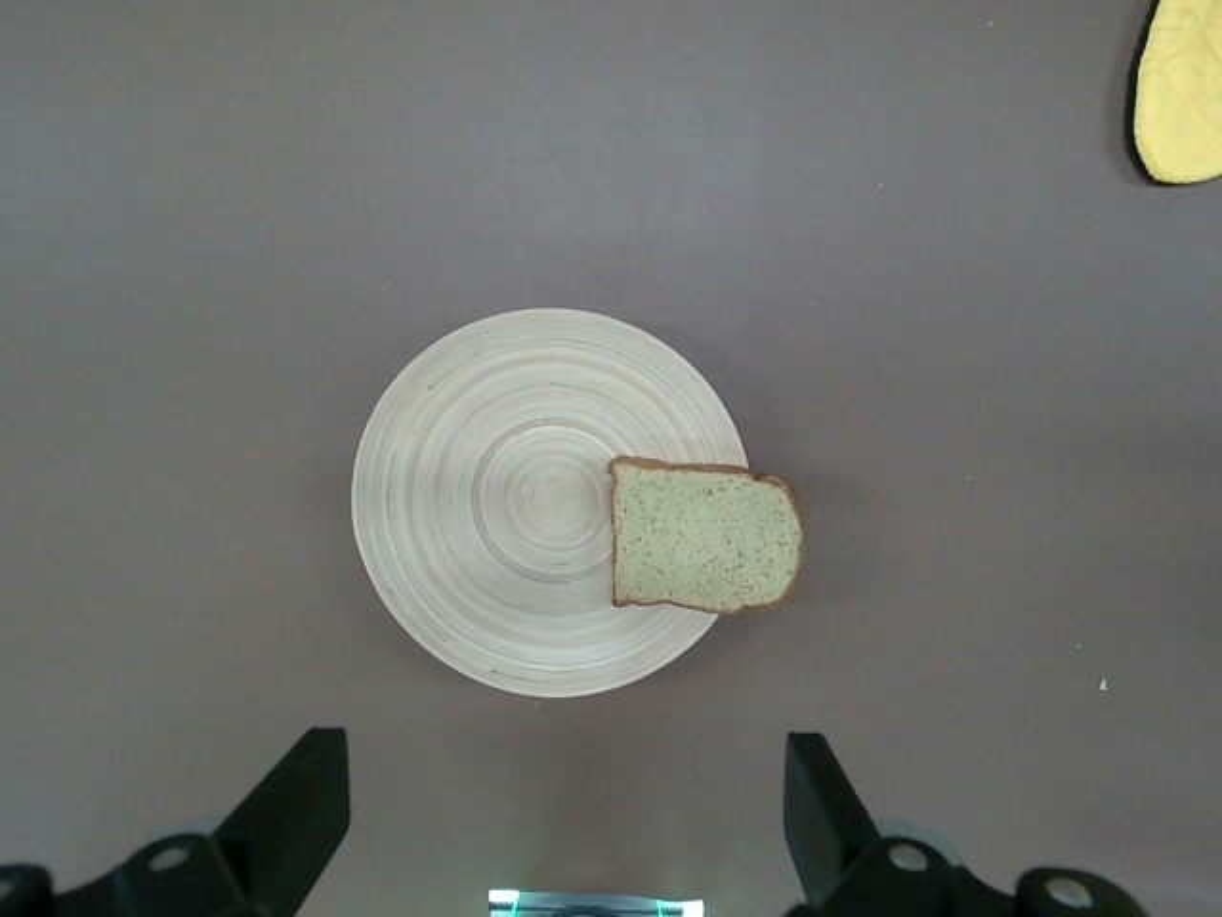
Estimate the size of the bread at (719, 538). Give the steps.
True span ~ 13.8 cm
Opposite edges: (614, 530), (802, 545)
Apparent span = sqrt((802 - 614)**2 + (545 - 530)**2) = 189 px
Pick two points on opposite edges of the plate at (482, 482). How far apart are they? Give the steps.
True span ~ 29.6 cm
Opposite edges: (506, 690), (580, 312)
Apparent span = sqrt((580 - 506)**2 + (690 - 312)**2) = 385 px
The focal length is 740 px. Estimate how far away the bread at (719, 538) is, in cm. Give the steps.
Distance from the camera = focal length * true span / apparent span = 740 * 13.8 / 189 = 54.0 cm
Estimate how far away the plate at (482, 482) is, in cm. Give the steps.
Distance from the camera = focal length * true span / apparent span = 740 * 29.6 / 385 = 56.9 cm
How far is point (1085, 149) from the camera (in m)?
0.53
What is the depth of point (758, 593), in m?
0.53
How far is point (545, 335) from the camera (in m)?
0.53
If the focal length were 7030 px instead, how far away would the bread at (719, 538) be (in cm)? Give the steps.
Distance from the camera = focal length * true span / apparent span = 7030 * 13.8 / 189 = 513.3 cm
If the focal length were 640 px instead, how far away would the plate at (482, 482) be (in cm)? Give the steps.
Distance from the camera = focal length * true span / apparent span = 640 * 29.6 / 385 = 49.2 cm
